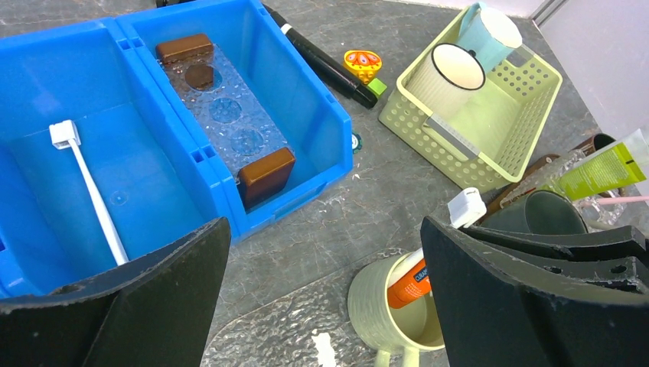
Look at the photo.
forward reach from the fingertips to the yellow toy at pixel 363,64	38.2 centimetres
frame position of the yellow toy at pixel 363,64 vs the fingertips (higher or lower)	higher
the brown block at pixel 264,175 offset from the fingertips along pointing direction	13.4 centimetres
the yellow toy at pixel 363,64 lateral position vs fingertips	right by 5.7 centimetres
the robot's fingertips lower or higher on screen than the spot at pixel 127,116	lower
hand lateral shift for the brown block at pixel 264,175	left by 6.1 centimetres
